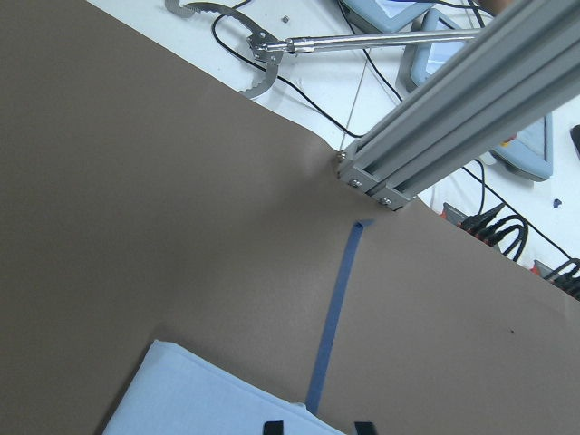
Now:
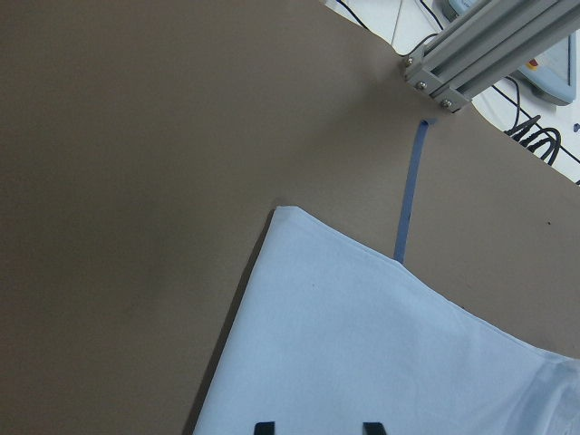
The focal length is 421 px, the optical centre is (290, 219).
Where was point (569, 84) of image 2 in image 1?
[545, 160]
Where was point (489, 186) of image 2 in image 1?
[438, 292]
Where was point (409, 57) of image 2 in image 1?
[342, 152]
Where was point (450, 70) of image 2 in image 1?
[385, 168]
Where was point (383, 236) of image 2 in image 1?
[297, 367]
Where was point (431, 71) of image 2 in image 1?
[364, 169]
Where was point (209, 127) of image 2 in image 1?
[80, 248]
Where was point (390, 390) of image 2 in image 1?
out of view
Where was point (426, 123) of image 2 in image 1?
[360, 225]
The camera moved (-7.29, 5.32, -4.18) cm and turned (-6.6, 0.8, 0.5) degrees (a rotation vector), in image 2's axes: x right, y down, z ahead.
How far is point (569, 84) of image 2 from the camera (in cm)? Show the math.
Match in image 1: (545, 160)
Lens distortion: small
Without the rotation = (545, 160) rotated by (6.6, -0.8, -0.5) degrees = (542, 108)
Parallax in x = 542 - 569 = -27 px
Pixels from centre = 542 - 290 = 252 px
Depth = (focal length * move right - pixels from centre * move ahead) / parallax = (421 * (-7.29) - 252 * (-4.18)) / (-27) = (-3069.09 - (-1053.36)) / (-27) = -2015.73 / (-27) = 74.7 cm
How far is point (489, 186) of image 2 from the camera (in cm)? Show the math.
Match in image 1: (438, 292)
Lens distortion: small
Without the rotation = (438, 292) rotated by (6.6, -0.8, -0.5) degrees = (430, 241)
Parallax in x = 430 - 489 = -59 px
Pixels from centre = 430 - 290 = 140 px
Depth = (focal length * move right - pixels from centre * move ahead) / parallax = (421 * (-7.29) - 140 * (-4.18)) / (-59) = (-3069.09 - (-585.2)) / (-59) = -2483.89 / (-59) = 42.1 cm
